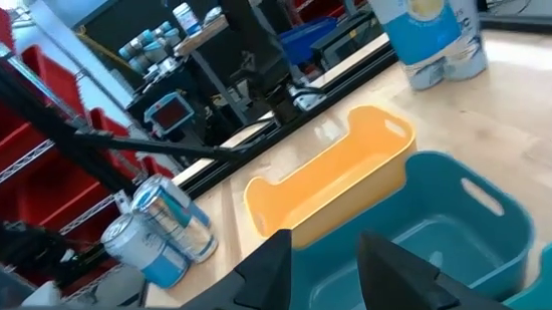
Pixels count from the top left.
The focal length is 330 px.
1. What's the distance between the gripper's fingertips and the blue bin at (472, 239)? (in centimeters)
It's 24.5 centimeters.
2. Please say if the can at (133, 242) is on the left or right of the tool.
The can at (133, 242)? left.
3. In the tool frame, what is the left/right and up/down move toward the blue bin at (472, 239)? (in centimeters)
Go 15.3 centimeters right and 9.7 centimeters down.
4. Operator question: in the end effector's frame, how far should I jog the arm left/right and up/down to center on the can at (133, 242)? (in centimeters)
It's 23.4 centimeters left and 17.9 centimeters down in the gripper's frame.
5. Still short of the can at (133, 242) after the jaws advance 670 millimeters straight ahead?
No
